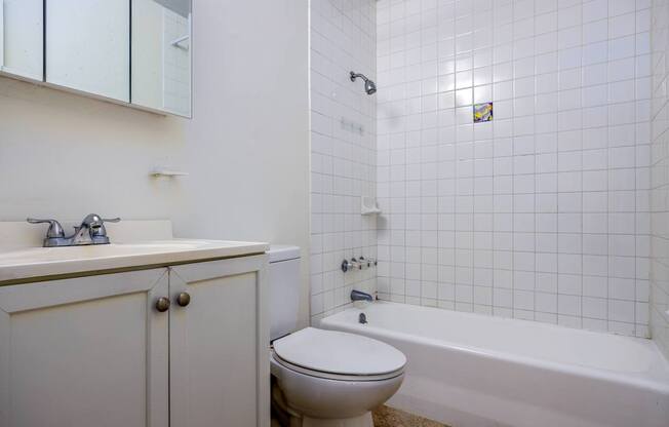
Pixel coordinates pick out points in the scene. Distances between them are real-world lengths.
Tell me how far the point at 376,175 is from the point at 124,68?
1779 mm

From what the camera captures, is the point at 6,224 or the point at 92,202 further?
the point at 92,202

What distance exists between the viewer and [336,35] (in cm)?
225

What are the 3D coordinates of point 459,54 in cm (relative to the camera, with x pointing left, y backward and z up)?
(-79, -237, 100)

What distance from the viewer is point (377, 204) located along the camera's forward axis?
266 cm

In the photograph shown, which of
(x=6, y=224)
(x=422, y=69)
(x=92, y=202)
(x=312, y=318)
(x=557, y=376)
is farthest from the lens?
(x=422, y=69)

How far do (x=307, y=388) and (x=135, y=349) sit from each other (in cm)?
67

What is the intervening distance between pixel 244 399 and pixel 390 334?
1.03 metres

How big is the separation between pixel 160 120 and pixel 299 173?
2.61 feet

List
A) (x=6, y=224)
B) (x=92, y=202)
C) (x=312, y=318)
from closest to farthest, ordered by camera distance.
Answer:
1. (x=6, y=224)
2. (x=92, y=202)
3. (x=312, y=318)

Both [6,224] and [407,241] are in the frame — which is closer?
[6,224]

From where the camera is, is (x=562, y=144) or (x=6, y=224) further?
(x=562, y=144)

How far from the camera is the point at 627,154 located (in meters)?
1.91

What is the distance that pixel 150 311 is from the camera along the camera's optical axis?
2.51ft

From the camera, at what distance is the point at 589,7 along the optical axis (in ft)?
6.63

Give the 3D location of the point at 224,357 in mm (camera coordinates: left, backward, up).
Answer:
(270, -913, -353)

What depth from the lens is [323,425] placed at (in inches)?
52.8

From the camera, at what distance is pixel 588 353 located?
187 centimetres

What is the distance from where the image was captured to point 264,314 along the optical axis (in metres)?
1.03

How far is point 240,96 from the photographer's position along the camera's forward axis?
5.36 feet

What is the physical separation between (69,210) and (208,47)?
2.67ft

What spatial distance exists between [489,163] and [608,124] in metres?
0.61

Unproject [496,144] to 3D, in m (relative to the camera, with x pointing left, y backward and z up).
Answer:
(-0.97, -2.25, 0.42)
